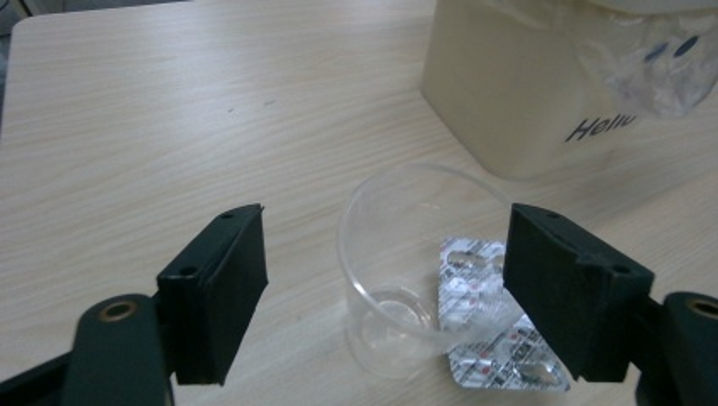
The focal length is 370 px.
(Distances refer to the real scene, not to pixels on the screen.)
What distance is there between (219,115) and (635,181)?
342 millimetres

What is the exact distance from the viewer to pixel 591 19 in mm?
180

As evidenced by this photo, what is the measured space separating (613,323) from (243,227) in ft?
0.259

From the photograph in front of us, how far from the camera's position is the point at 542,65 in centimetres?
21.2

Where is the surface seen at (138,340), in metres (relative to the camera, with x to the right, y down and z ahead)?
(-0.035, 0.022, 0.057)

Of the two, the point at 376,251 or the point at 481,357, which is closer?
the point at 481,357

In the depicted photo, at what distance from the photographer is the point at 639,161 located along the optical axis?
0.314 m

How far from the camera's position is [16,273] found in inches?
7.84

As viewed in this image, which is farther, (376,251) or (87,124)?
(87,124)

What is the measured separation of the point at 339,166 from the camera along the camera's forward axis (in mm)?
273

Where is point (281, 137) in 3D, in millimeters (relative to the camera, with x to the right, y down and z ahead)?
(-60, -51, 284)

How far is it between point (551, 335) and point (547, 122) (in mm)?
189

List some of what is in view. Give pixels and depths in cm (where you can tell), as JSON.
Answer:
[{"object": "blister pack", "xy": [495, 347], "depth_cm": 18.8}, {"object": "clear plastic cup", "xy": [415, 261]}]

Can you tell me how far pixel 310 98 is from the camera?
31.8 centimetres

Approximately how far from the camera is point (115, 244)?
21.5 centimetres

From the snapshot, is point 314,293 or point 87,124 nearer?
point 314,293

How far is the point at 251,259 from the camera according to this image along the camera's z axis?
0.297ft

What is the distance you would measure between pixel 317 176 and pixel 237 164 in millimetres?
58
